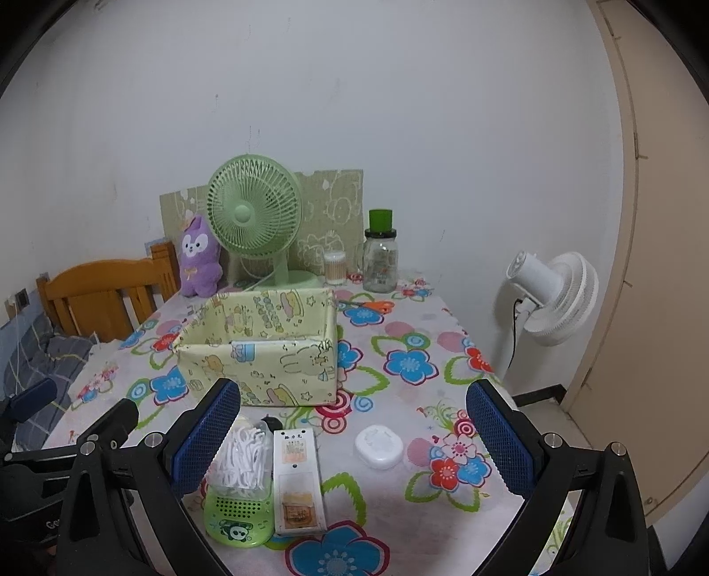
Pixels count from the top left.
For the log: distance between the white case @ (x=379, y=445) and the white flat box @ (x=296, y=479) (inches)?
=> It comes to 3.5 inches.
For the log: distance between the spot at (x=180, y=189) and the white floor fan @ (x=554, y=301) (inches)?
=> It comes to 42.6 inches.
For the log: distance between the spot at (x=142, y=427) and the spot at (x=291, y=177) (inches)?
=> It comes to 18.6 inches.
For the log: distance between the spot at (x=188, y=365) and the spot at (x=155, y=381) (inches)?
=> It comes to 5.7 inches.
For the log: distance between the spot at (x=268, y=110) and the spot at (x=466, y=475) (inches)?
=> It comes to 32.2 inches.
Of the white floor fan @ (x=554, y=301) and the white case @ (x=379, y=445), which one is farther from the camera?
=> Probably the white floor fan.
